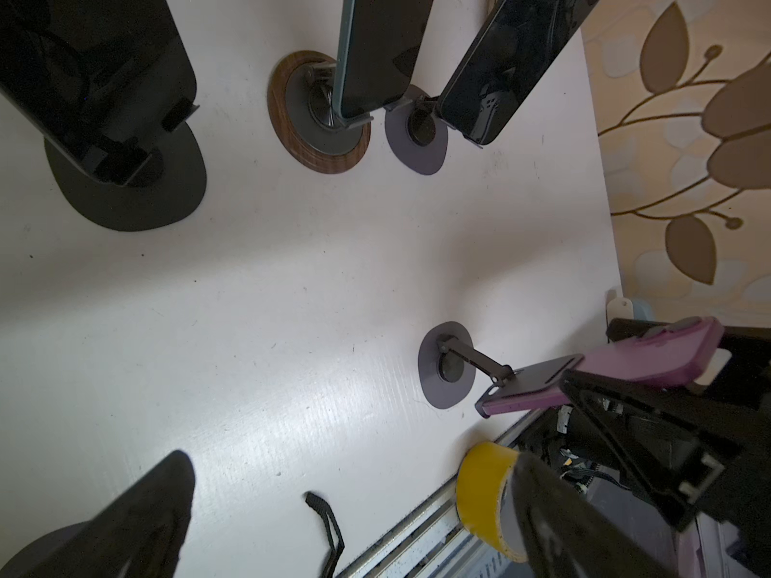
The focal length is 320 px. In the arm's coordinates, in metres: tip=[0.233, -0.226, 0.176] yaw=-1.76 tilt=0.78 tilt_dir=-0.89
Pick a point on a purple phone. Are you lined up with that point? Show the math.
Purple phone: at (664, 358)
Spot straight below the gripper: (233, 385)
Offset right in the image ≈ 0.198 m
Offset up in the image ≈ 0.022 m
Image right, in the arm's axes = (cos(yaw), sin(yaw)) = (cos(-1.76), sin(-1.76)) = (-0.188, -0.982)
Image up, in the arm's axes = (-sin(yaw), cos(yaw)) = (0.982, -0.188)
Move = offset right × image right + offset up × image up = 0.198 × (-0.188, -0.982) + 0.022 × (0.982, -0.188) = (-0.016, -0.199) m
New position = tip + move = (0.233, -0.226) + (-0.016, -0.199) = (0.217, -0.425) m
Length of the move = √((-0.016)² + (-0.199)²) = 0.200 m
Lined up (within 0.02 m)? 0.200 ≥ 0.02, so no
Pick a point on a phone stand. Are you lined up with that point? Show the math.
Phone stand: at (327, 141)
Spot straight below the gripper: (233, 385)
Offset right in the image ≈ 0.063 m
Offset up in the image ≈ 0.179 m
Image right, in the arm's axes = (cos(yaw), sin(yaw)) = (cos(-1.76), sin(-1.76)) = (-0.188, -0.982)
Image up, in the arm's axes = (-sin(yaw), cos(yaw)) = (0.982, -0.188)
Move = offset right × image right + offset up × image up = 0.063 × (-0.188, -0.982) + 0.179 × (0.982, -0.188) = (0.164, -0.096) m
New position = tip + move = (0.233, -0.226) + (0.164, -0.096) = (0.397, -0.322) m
Length of the move = √(0.164² + (-0.096)²) = 0.190 m
Lined up (within 0.02 m)? 0.190 ≥ 0.02, so no
